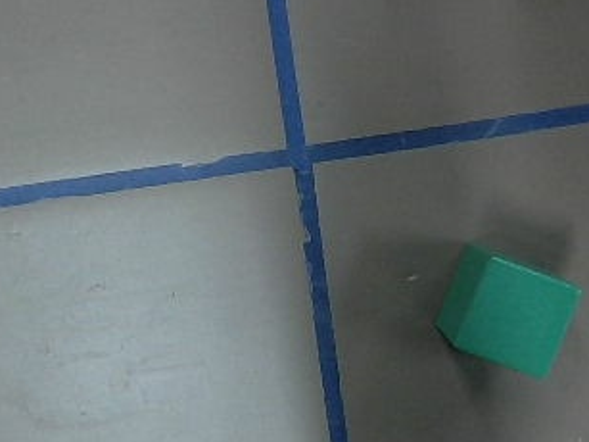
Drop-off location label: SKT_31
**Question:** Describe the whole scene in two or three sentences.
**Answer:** A green cube sits on a plain grey surface, towards the lower right of the view. Two strips of blue tape cross each other and divide the surface into four sections. The surface has a few small marks and looks brighter at the lower left.

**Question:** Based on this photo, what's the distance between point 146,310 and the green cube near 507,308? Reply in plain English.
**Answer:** I'd say 190 mm.

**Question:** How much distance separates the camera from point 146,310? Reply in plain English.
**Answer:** It's roughly 487 mm from the lens.

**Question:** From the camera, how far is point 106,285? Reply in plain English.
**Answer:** 483 mm.

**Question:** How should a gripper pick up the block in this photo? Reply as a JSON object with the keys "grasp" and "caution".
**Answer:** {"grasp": "Close the jaws on two opposite flat sides", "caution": "Line up with the block's rotation first so it doesn't twist or slip"}

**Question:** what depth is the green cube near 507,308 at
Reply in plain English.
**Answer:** Its depth is about 443 mm.

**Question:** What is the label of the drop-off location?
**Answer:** The drop-off location is labelled SKT_31.

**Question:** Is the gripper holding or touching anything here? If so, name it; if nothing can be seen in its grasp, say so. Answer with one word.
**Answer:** Nothing

